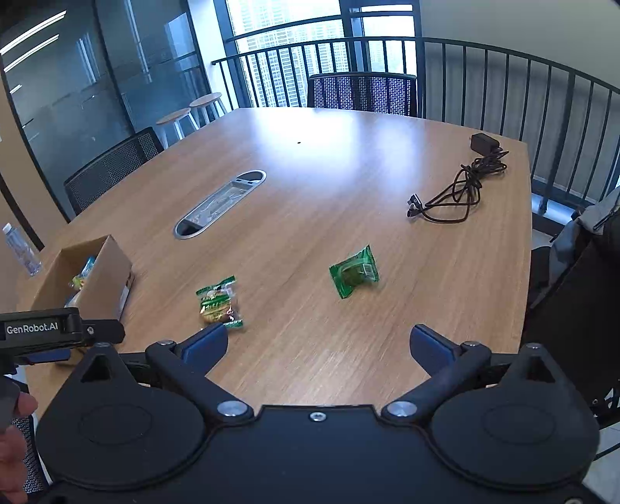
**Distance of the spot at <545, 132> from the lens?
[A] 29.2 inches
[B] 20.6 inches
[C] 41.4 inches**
C

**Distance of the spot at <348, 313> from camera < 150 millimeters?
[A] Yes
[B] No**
B

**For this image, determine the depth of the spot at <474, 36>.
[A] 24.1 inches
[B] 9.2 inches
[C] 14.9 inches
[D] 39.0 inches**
D

